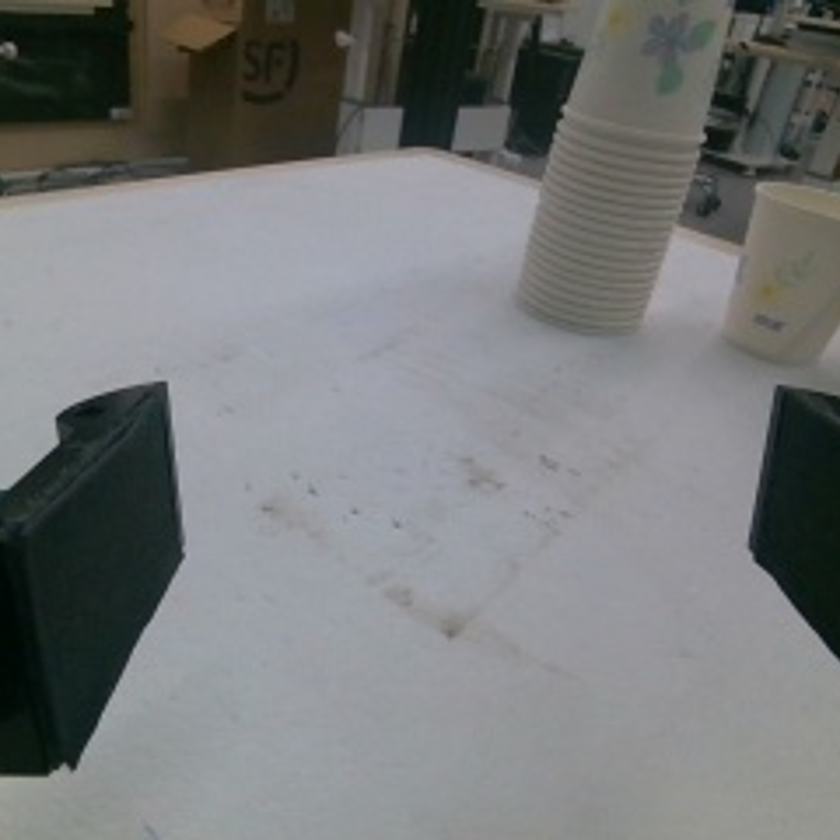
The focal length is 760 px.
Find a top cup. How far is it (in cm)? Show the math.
Pixel: (649, 71)
Edge pixels: (588, 42), (717, 75)
Span in pixels = √((717 − 588)² + (75 − 42)²) = 133 px
True span ≈ 6.1 cm
Distance from the camera = focal length × true span ÷ span in pixels = 760 × 6.1 ÷ 133 = 34.9 cm
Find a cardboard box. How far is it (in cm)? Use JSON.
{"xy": [267, 61], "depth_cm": 246.9}
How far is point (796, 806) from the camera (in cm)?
17.7
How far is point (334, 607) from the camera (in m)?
0.208
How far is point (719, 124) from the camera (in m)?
3.928
